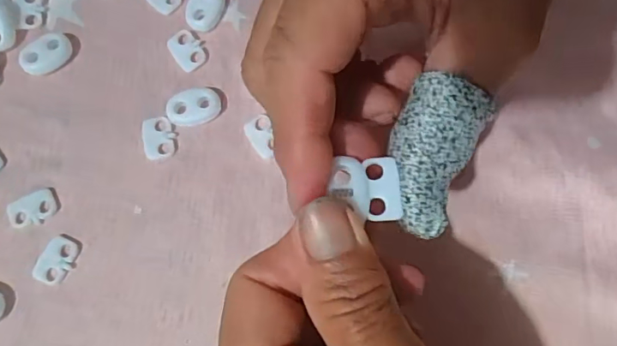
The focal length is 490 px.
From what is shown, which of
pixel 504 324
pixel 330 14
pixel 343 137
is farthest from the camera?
pixel 504 324

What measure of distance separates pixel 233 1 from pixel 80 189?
0.105 meters

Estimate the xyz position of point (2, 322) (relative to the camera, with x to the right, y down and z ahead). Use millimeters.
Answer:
(-117, 57, 186)

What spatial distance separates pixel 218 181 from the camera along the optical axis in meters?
0.199

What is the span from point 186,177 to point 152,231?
2.5 cm

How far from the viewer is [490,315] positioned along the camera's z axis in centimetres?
18.4

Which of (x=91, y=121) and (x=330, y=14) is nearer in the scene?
(x=330, y=14)

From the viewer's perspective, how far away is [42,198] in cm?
19.6

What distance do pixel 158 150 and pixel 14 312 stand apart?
0.082 meters

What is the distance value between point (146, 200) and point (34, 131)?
0.191 ft

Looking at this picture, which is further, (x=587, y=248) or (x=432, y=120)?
(x=587, y=248)

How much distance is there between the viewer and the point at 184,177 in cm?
20.0

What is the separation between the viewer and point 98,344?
0.184 meters

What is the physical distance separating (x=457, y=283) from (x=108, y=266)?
0.136m

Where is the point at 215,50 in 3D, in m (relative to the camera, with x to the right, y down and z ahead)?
(-0.041, -0.054, 0.212)

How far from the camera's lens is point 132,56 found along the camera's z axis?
21.5 cm

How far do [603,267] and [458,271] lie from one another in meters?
0.056

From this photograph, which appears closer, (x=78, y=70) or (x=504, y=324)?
(x=504, y=324)

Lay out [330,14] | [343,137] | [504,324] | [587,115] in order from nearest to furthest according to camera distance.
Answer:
1. [330,14]
2. [343,137]
3. [504,324]
4. [587,115]

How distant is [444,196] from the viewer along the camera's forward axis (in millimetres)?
134

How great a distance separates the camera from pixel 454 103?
5.18 inches

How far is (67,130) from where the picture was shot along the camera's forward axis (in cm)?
20.6

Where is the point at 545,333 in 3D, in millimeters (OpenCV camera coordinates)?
(90, 61, 184)
